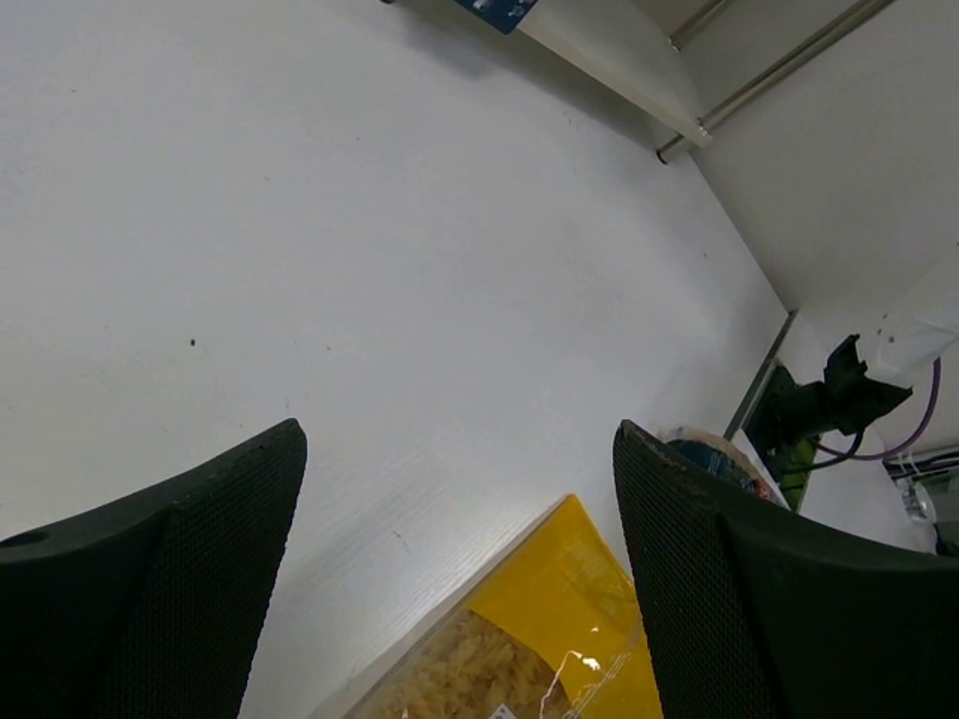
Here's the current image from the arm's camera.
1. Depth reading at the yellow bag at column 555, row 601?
35.8 cm.
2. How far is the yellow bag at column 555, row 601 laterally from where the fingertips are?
Right 5.2 cm.
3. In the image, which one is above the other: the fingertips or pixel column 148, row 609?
The fingertips.
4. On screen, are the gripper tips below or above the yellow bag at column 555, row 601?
Above.
